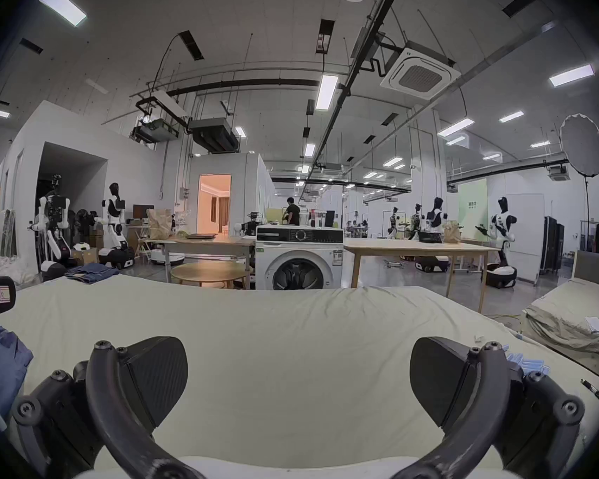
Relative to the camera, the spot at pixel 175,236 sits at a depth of 1.45 meters.
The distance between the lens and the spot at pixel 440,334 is 0.45 meters.
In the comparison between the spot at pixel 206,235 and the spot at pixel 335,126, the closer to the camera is the spot at pixel 206,235.
